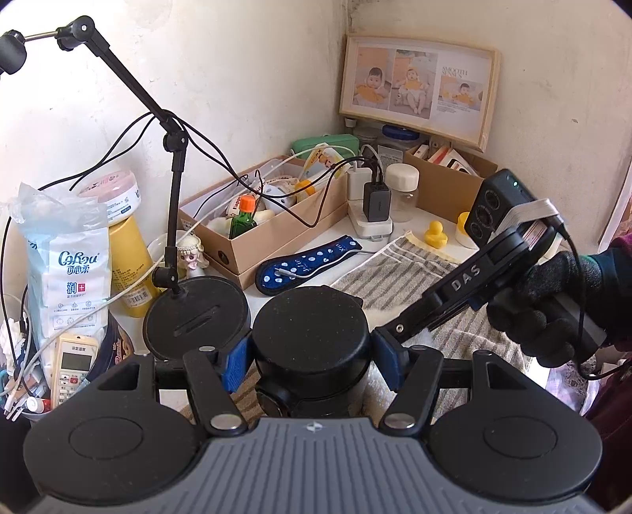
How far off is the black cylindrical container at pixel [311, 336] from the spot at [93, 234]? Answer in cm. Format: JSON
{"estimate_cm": 25.0}

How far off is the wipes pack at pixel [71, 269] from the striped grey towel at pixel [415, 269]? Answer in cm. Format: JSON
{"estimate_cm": 46.9}

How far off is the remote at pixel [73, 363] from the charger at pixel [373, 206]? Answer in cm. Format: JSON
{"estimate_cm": 50.3}

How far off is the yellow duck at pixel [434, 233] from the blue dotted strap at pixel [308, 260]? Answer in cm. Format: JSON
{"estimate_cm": 23.2}

